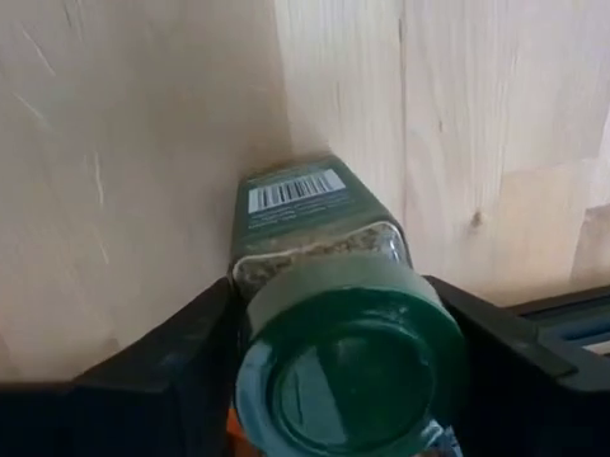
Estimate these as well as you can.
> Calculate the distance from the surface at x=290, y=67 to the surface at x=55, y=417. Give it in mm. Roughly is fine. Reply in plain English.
Measured point to point, the surface at x=290, y=67 and the surface at x=55, y=417 are 141 mm apart.
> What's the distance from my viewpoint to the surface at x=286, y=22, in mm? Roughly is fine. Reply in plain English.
The camera's distance to the surface at x=286, y=22 comes out to 144 mm.
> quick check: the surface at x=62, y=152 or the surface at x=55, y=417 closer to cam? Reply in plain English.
Checking the surface at x=62, y=152 against the surface at x=55, y=417, the one with less depth is the surface at x=55, y=417.
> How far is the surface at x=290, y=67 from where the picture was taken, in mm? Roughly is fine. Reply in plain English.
The camera sees the surface at x=290, y=67 at a depth of 151 mm.
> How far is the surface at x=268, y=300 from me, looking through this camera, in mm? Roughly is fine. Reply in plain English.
The depth of the surface at x=268, y=300 is 78 mm.
